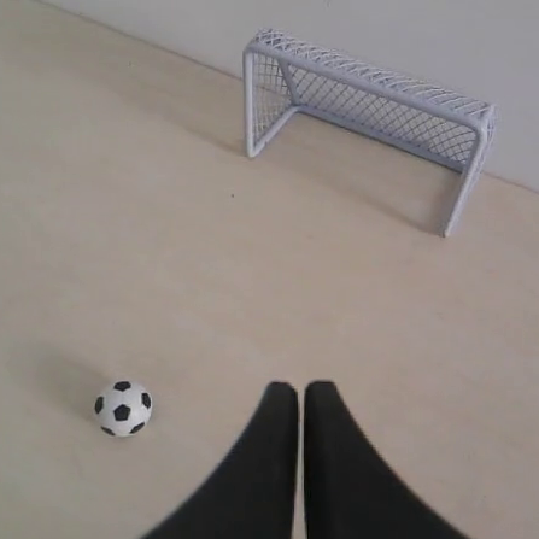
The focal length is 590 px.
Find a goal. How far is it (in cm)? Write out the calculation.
Location: (440, 133)
Opposite edges: (245, 92), (479, 173)
Size in pixels = sqrt((479 - 245)**2 + (173 - 92)**2) = 248 px
Actual size ~ 20.4 cm
Distance from the camera = focal length * actual size / size in pixels = 590 * 20.4 / 248 = 48.5 cm
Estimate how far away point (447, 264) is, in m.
0.498
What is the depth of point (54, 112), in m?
0.586
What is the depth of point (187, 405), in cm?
41.2
